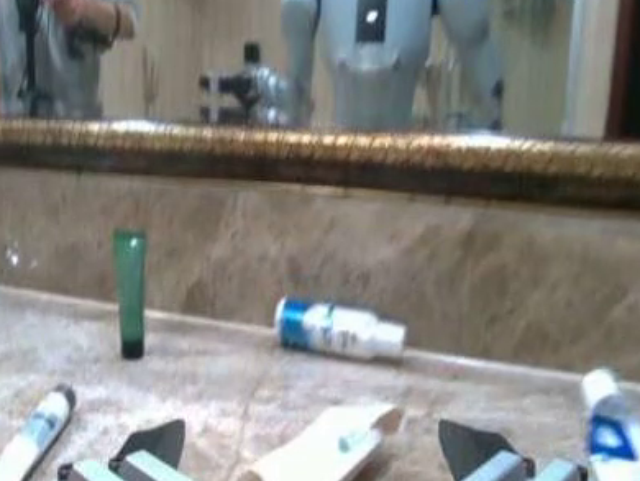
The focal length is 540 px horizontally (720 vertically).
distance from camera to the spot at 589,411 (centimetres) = 45.5
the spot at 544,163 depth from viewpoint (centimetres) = 53.0
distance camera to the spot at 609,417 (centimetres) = 45.1
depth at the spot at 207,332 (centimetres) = 61.7
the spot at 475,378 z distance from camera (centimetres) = 54.0
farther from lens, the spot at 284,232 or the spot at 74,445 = spot at 284,232
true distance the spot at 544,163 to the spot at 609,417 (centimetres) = 18.4
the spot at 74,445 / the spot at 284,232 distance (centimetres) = 28.9
